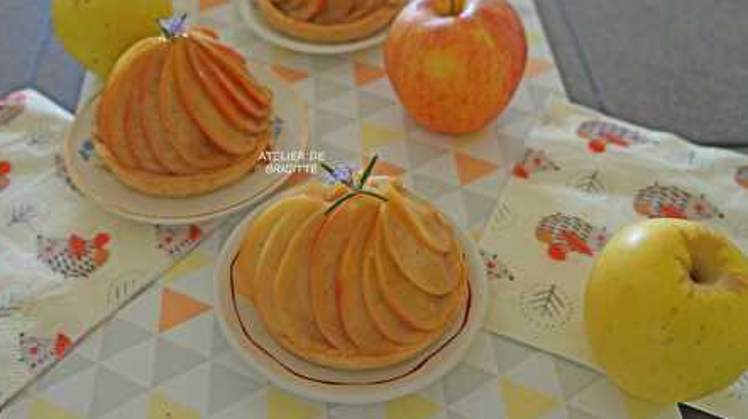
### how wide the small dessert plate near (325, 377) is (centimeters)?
Maybe 10.9 cm.

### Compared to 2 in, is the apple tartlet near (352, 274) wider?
Yes

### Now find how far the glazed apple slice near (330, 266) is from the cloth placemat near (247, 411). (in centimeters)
Just about 7.7 cm.

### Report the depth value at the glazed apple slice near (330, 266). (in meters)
Roughly 0.524 m.

